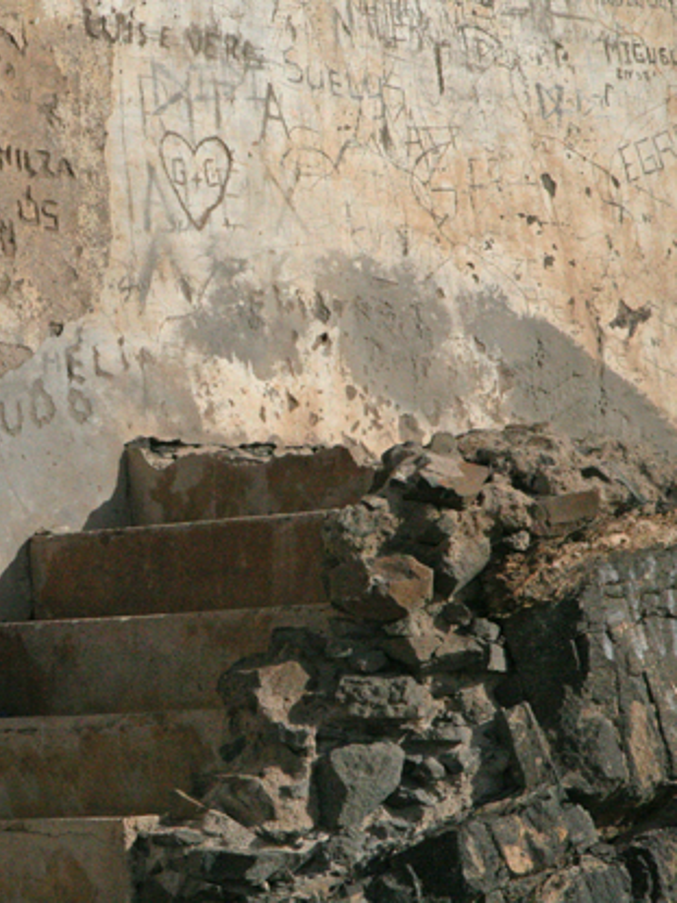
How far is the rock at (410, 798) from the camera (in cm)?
675.0
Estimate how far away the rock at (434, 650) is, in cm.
697.3
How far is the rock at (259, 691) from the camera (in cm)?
686.3
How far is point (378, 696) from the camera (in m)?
6.797
